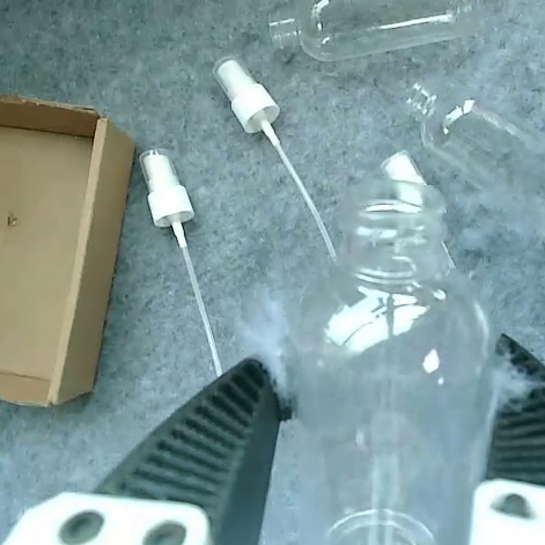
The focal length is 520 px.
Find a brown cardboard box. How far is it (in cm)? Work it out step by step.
Position in the image: (85, 266)
Opposite edges: (5, 400), (44, 100)
Span in pixels = √((44 - 5)² + (400 - 100)²) = 303 px
Real span ≈ 15.7 cm
Distance from the camera = focal length × real span / span in pixels = 520 × 15.7 / 303 = 26.9 cm
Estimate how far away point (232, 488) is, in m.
0.089
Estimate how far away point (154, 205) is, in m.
0.290
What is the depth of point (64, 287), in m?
0.309
